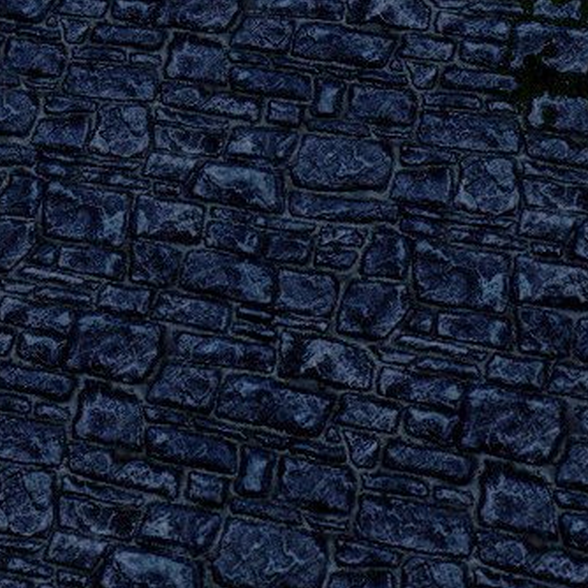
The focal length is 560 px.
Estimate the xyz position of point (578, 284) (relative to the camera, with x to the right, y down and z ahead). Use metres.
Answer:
(2.50, -0.12, 5.18)

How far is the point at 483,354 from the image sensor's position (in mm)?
5123

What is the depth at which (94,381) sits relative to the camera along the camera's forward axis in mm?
5082

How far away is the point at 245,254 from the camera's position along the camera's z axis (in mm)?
5174

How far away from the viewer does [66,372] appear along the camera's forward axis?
16.7ft

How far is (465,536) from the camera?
16.5 feet

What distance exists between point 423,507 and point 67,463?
306 cm

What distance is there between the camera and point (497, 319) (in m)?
5.15

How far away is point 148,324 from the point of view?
5.12 metres

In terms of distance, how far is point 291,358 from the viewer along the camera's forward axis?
511 centimetres

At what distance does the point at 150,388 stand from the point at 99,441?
2.05ft

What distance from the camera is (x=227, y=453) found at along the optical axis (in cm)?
505

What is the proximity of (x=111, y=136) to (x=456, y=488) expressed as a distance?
4.43 m

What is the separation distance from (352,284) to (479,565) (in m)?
2.48

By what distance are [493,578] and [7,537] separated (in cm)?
406

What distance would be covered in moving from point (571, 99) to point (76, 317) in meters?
5.06

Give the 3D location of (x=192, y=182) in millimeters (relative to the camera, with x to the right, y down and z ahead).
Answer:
(-973, -1084, 5221)

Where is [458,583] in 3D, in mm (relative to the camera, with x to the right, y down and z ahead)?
(1308, 2293, 4992)

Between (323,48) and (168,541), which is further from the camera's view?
(323,48)
